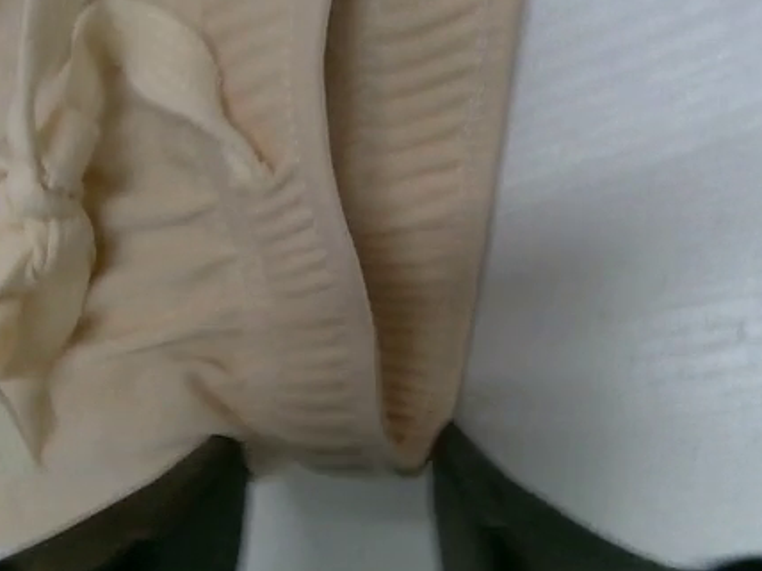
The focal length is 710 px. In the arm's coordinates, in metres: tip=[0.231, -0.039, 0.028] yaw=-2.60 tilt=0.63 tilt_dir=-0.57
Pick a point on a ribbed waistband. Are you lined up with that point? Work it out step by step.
Ribbed waistband: pixel (415, 182)
Going straight down, the gripper lands at: (340, 435)
Offset right in the picture ≈ 0.017 m
Offset up in the picture ≈ 0.053 m
Picture right, in the arm's axes = (cos(yaw), sin(yaw)) = (cos(-2.60), sin(-2.60)) = (-0.857, -0.516)
Picture up, in the arm's axes = (-sin(yaw), cos(yaw)) = (0.516, -0.857)
Move = offset right × picture right + offset up × picture up = 0.017 × (-0.857, -0.516) + 0.053 × (0.516, -0.857) = (0.013, -0.054) m
Goal = tip + move = (0.231, -0.039) + (0.013, -0.054) = (0.244, -0.093) m
Distance to move = √(0.013² + (-0.054)²) = 0.056 m
Lined up (within 0.02 m)? 0.056 ≥ 0.02, so no
